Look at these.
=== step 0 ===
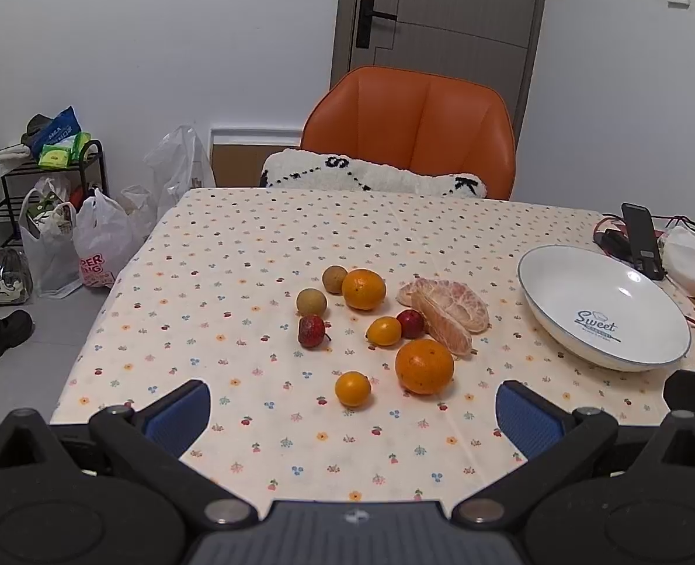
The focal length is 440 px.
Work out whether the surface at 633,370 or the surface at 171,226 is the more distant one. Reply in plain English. Of the surface at 633,370 and the surface at 171,226, the one farther from the camera is the surface at 171,226.
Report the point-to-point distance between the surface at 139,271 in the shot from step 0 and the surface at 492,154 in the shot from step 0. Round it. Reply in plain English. The surface at 139,271 in the shot from step 0 and the surface at 492,154 in the shot from step 0 sit about 72 centimetres from each other.
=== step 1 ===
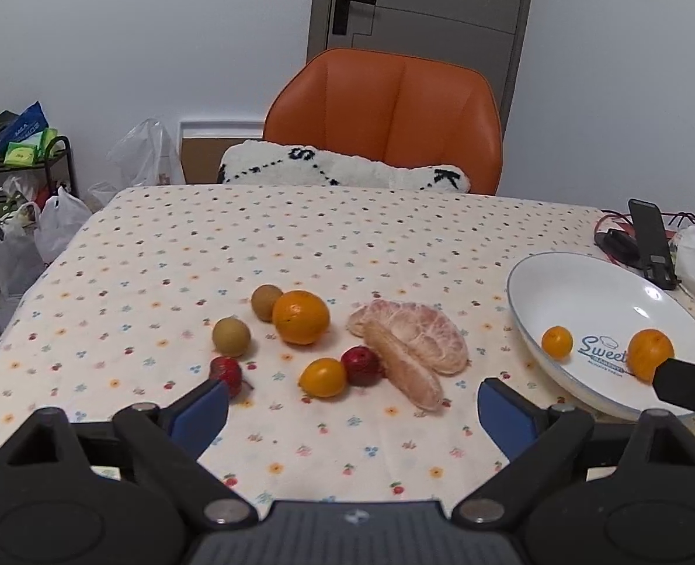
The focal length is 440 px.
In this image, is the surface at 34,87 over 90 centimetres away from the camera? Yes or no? yes
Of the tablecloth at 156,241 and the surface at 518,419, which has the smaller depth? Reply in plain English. Out of the tablecloth at 156,241 and the surface at 518,419, closest to the camera is the surface at 518,419.
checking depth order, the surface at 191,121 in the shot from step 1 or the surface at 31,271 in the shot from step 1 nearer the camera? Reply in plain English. Of the surface at 31,271 in the shot from step 1 and the surface at 191,121 in the shot from step 1, the one nearer the lens is the surface at 31,271 in the shot from step 1.
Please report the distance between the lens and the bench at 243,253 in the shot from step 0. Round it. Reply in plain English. From the lens, the bench at 243,253 in the shot from step 0 is about 47 centimetres away.
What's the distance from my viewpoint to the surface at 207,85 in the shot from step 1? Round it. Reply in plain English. The camera is separated from the surface at 207,85 in the shot from step 1 by 152 centimetres.
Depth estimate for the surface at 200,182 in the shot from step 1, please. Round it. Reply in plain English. Seen from the camera, the surface at 200,182 in the shot from step 1 lies at a depth of 162 centimetres.
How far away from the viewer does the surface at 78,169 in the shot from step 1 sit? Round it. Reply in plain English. The depth of the surface at 78,169 in the shot from step 1 is 159 centimetres.
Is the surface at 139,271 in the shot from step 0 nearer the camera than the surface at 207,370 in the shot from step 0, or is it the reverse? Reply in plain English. Out of the surface at 139,271 in the shot from step 0 and the surface at 207,370 in the shot from step 0, closest to the camera is the surface at 207,370 in the shot from step 0.
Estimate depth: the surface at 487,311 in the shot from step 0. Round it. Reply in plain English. The surface at 487,311 in the shot from step 0 lies at roughly 39 centimetres from the camera.
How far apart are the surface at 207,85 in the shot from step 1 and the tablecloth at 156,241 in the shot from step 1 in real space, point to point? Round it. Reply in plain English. The estimated distance from the tablecloth at 156,241 in the shot from step 1 to the surface at 207,85 in the shot from step 1 is 138 centimetres.
